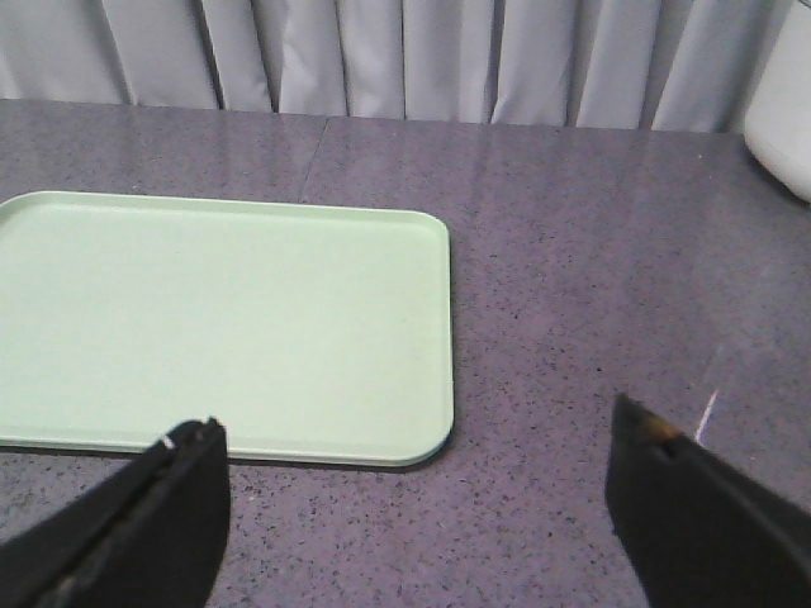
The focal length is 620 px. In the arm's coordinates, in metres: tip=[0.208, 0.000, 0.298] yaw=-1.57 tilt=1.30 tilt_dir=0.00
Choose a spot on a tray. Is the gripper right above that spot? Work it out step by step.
Tray: pixel (288, 322)
Where the gripper would land: below the image
Offset right in the image ≈ -0.085 m
Offset up in the image ≈ 0.263 m
Image right, in the arm's axes = (cos(yaw), sin(yaw)) = (cos(-1.57), sin(-1.57)) = (0.001, -1.000)
Image up, in the arm's axes = (-sin(yaw), cos(yaw)) = (1.000, 0.001)
Move = offset right × image right + offset up × image up = -0.085 × (0.001, -1.000) + 0.263 × (1.000, 0.001) = (0.263, 0.085) m
Goal = tip + move = (0.208, 0.000) + (0.263, 0.085) = (0.471, 0.085) m
Length of the move = √(0.263² + 0.085²) = 0.276 m
Lined up (within 0.02 m)? 0.276 ≥ 0.02, so no
